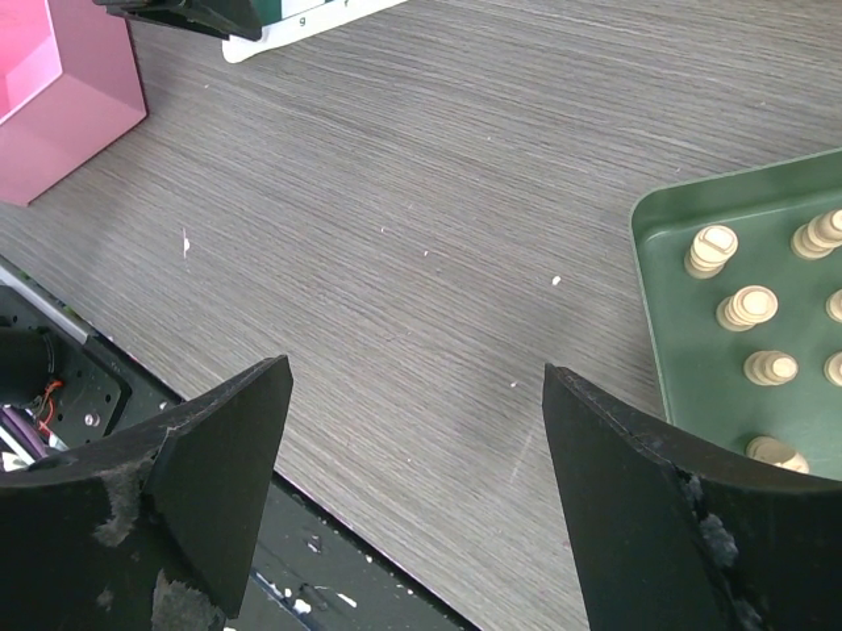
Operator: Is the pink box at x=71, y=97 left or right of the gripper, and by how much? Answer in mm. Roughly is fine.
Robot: Left by 257mm.
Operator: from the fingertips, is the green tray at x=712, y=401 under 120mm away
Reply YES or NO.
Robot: NO.
